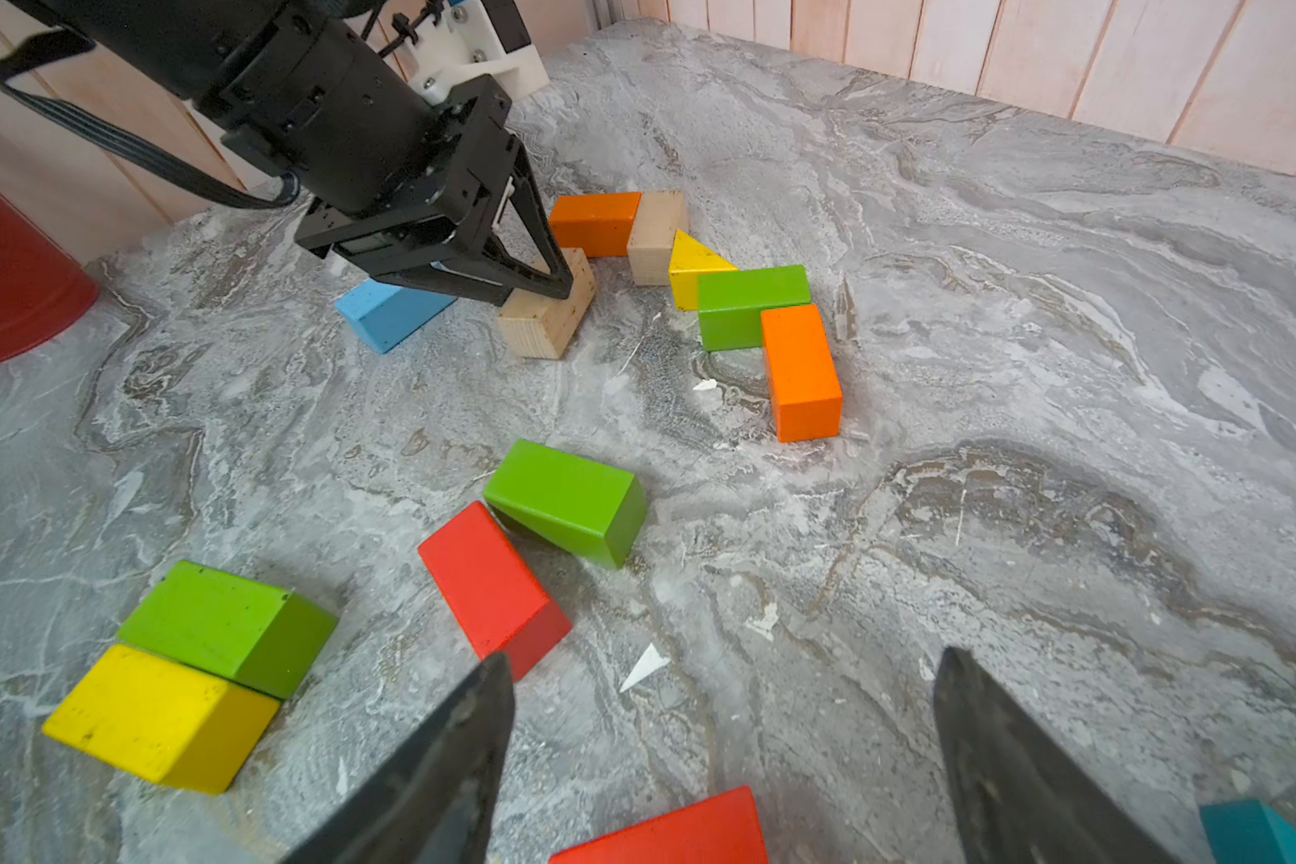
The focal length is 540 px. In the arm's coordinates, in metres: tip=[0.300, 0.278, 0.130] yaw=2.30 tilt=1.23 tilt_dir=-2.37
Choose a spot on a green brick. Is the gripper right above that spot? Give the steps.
Green brick: pixel (247, 631)
Spot straight below the gripper: (764, 798)
Offset right in the image ≈ -0.189 m
Offset up in the image ≈ 0.043 m
Image right, in the arm's axes = (cos(yaw), sin(yaw)) = (cos(2.30), sin(2.30)) = (-0.666, 0.746)
Image up, in the arm's axes = (-sin(yaw), cos(yaw)) = (-0.746, -0.666)
Move = offset right × image right + offset up × image up = -0.189 × (-0.666, 0.746) + 0.043 × (-0.746, -0.666) = (0.094, -0.170) m
Target = tip + move = (0.300, 0.278) + (0.094, -0.170) = (0.394, 0.108) m
Distance to move = √(0.094² + (-0.170)²) = 0.194 m
Lined up (within 0.02 m)? 0.194 ≥ 0.02, so no
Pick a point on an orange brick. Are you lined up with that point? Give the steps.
Orange brick: pixel (804, 383)
Spot straight below the gripper: (764, 798)
Offset right in the image ≈ 0.024 m
Offset up in the image ≈ 0.141 m
Image right, in the arm's axes = (cos(yaw), sin(yaw)) = (cos(2.30), sin(2.30)) = (-0.666, 0.746)
Image up, in the arm's axes = (-sin(yaw), cos(yaw)) = (-0.746, -0.666)
Move = offset right × image right + offset up × image up = 0.024 × (-0.666, 0.746) + 0.141 × (-0.746, -0.666) = (-0.121, -0.076) m
Target = tip + move = (0.300, 0.278) + (-0.121, -0.076) = (0.179, 0.202) m
Distance to move = √((-0.121)² + (-0.076)²) = 0.143 m
Lined up (within 0.02 m)? 0.143 ≥ 0.02, so no
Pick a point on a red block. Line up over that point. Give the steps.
Red block: pixel (510, 617)
Spot straight below the gripper: (764, 798)
Offset right in the image ≈ -0.089 m
Offset up in the image ≈ 0.046 m
Image right, in the arm's axes = (cos(yaw), sin(yaw)) = (cos(2.30), sin(2.30)) = (-0.666, 0.746)
Image up, in the arm's axes = (-sin(yaw), cos(yaw)) = (-0.746, -0.666)
Move = offset right × image right + offset up × image up = -0.089 × (-0.666, 0.746) + 0.046 × (-0.746, -0.666) = (0.025, -0.097) m
Target = tip + move = (0.300, 0.278) + (0.025, -0.097) = (0.325, 0.181) m
Distance to move = √(0.025² + (-0.097)²) = 0.100 m
Lined up before moving (within 0.02 m)? 0.100 ≥ 0.02, so no
